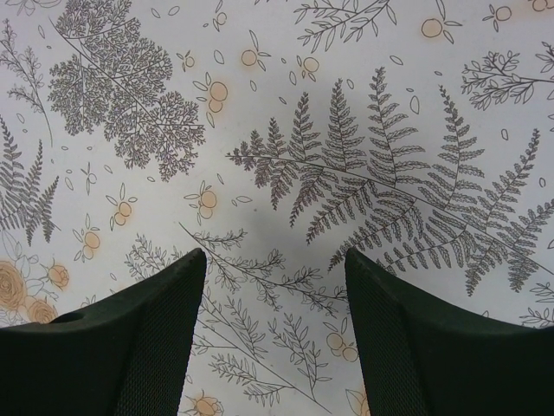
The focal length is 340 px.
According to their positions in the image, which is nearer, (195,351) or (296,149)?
(296,149)

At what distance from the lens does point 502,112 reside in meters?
0.146

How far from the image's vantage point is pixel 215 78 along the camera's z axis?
0.185 metres

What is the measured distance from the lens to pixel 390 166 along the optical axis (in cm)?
16.3

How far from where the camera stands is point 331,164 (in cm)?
17.2

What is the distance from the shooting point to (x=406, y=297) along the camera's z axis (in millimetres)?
90

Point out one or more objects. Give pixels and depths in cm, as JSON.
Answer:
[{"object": "floral cloth", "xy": [277, 113], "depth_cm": 17.7}]

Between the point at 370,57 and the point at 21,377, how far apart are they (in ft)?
0.551

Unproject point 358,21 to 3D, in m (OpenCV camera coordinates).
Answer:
(0.038, -0.090, 0.159)

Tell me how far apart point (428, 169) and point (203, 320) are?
152mm

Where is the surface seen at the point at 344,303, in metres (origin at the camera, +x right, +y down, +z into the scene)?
(0.036, 0.048, 0.179)

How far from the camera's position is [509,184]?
0.488ft

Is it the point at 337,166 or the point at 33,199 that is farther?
the point at 33,199

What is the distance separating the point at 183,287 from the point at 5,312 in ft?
0.797

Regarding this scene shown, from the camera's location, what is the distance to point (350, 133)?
16.7cm

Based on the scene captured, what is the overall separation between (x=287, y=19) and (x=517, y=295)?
171 mm

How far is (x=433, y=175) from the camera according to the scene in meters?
0.158

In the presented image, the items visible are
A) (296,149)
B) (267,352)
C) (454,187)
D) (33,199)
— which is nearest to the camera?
(454,187)
